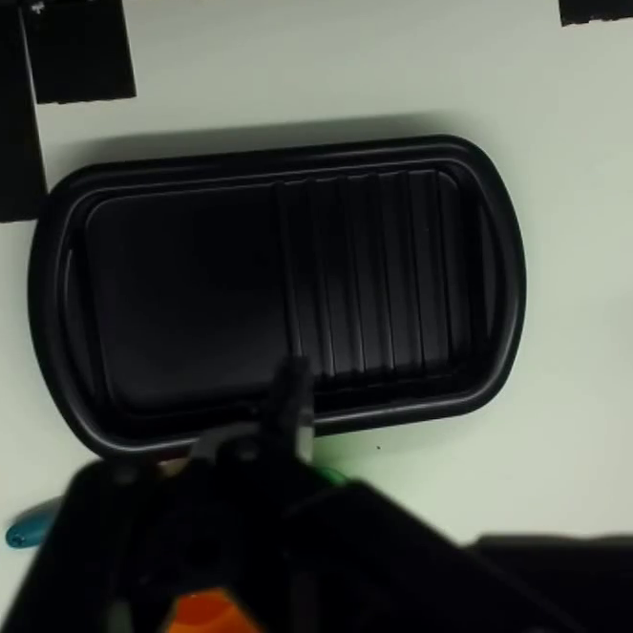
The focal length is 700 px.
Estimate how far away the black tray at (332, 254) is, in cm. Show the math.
True size ≈ 26.3 cm
Edges: (30, 319), (524, 278)
Size in the image = √((524 - 30)² + (319 - 278)²) = 496 px
Distance from the camera = focal length · true size / size in the image = 700 · 26.3 / 496 = 37.1 cm
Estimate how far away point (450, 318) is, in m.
0.406
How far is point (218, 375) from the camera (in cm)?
38.8
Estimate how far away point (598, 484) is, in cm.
44.1
